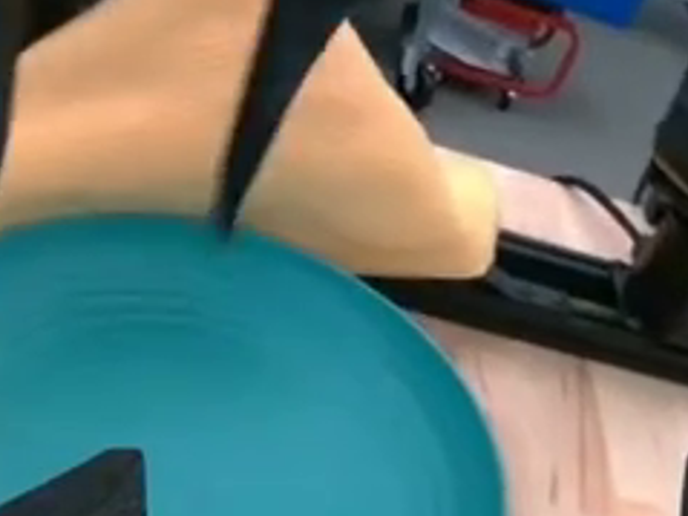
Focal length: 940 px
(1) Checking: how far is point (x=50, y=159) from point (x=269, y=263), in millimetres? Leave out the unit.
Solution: 109
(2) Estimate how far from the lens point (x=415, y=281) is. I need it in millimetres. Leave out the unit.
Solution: 490
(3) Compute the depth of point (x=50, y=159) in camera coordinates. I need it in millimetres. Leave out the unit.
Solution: 379
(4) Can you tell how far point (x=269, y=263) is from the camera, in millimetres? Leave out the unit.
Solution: 432
